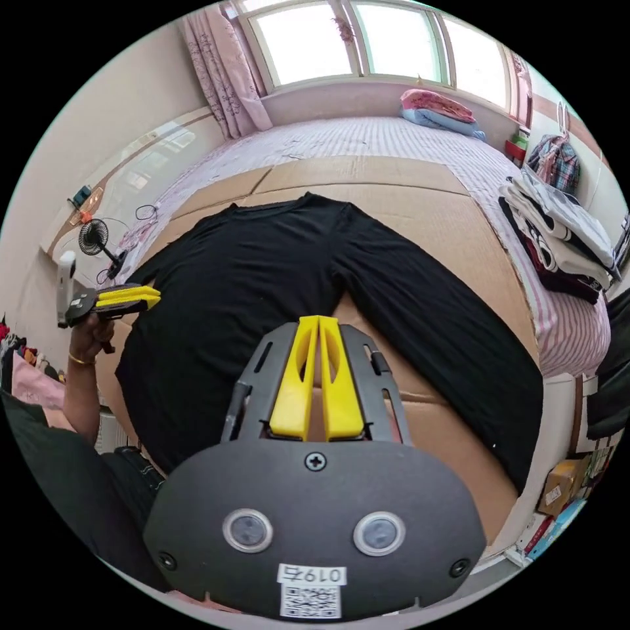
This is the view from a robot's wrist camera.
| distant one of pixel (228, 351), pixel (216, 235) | pixel (216, 235) |
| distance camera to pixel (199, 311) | 15 in |
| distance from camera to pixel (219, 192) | 30 in |
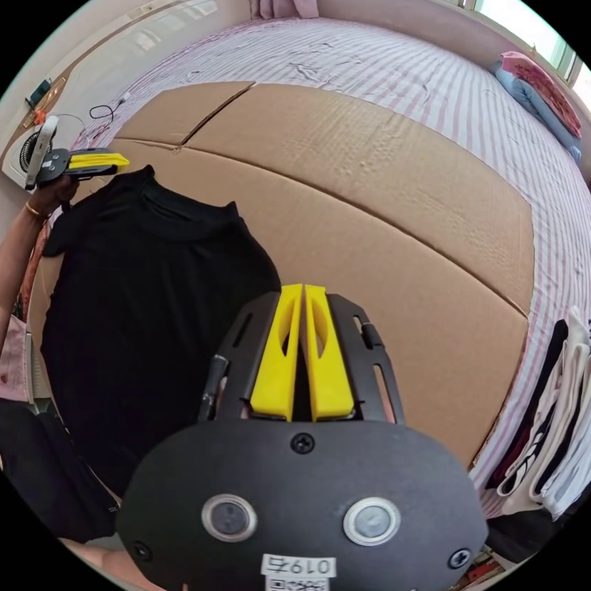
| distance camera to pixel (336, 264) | 11 in |
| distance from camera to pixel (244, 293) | 11 in |
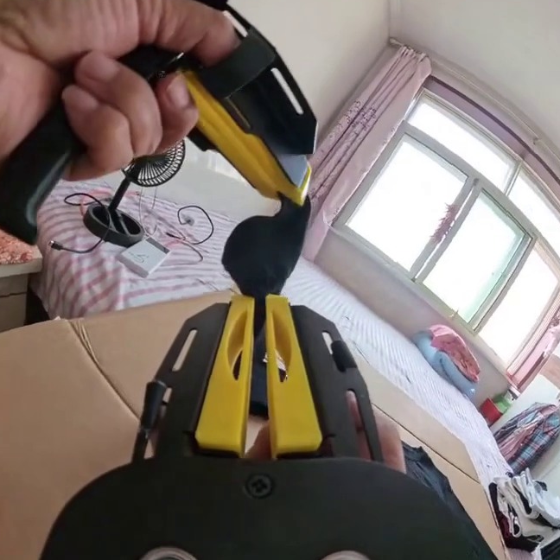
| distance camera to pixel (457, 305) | 115 in |
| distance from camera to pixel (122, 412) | 11 in |
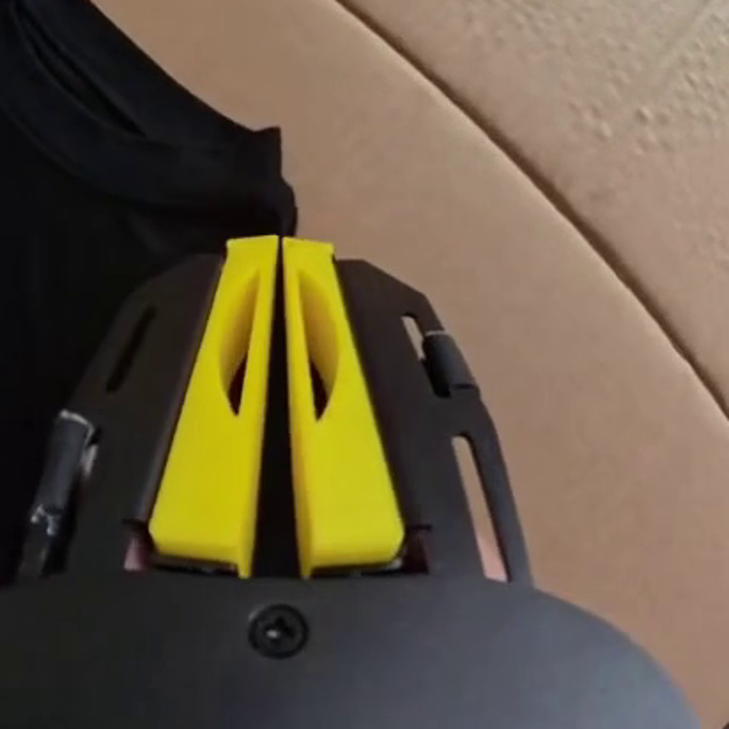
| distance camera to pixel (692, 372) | 11 in |
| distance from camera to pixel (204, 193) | 10 in |
